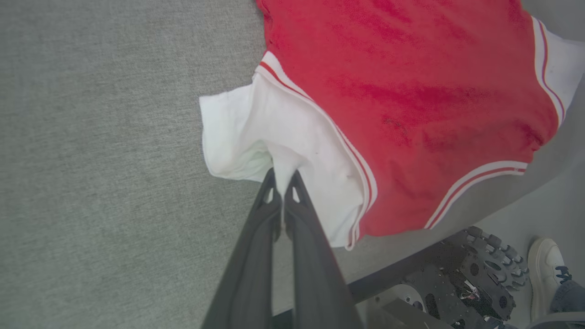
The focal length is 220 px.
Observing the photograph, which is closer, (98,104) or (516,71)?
(98,104)

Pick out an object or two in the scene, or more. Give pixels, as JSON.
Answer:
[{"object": "shoe", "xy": [544, 269]}]

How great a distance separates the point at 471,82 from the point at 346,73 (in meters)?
0.130

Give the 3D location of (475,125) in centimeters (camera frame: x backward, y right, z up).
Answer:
(-20.1, 17.3, 2.9)

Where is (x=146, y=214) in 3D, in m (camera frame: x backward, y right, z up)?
(-0.142, -0.093, -0.037)

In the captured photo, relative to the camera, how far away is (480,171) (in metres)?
0.208

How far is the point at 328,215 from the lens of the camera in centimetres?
14.8

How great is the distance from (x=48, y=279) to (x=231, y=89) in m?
0.166

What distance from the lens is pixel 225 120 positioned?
0.148 m

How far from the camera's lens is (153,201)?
0.143 m

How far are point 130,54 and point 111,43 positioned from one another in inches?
0.56

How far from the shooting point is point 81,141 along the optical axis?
135 mm

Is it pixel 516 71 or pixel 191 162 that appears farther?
pixel 516 71

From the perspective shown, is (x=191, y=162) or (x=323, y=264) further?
(x=191, y=162)

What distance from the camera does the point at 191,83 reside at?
0.505 feet

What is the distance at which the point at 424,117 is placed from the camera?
19.0cm

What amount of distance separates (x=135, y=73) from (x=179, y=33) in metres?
0.042

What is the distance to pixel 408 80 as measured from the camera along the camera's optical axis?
0.615 feet
